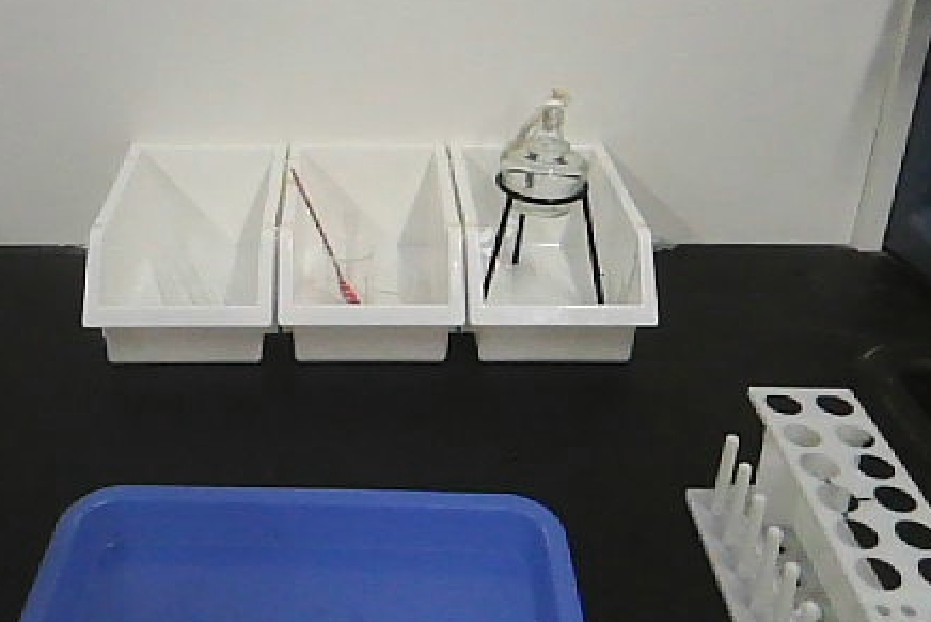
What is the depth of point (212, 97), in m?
1.03
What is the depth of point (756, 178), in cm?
106.4
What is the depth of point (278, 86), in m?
1.02
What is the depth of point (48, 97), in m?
1.02
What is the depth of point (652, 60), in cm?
100.6
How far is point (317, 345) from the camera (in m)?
0.89
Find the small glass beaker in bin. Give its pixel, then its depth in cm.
(355, 276), 98.9 cm
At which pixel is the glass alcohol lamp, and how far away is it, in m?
(541, 167), 0.939 m
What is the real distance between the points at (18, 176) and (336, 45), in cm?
34.8
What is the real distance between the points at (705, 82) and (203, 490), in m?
0.62
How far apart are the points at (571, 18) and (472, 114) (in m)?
0.13
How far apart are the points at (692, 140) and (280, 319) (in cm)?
46.5
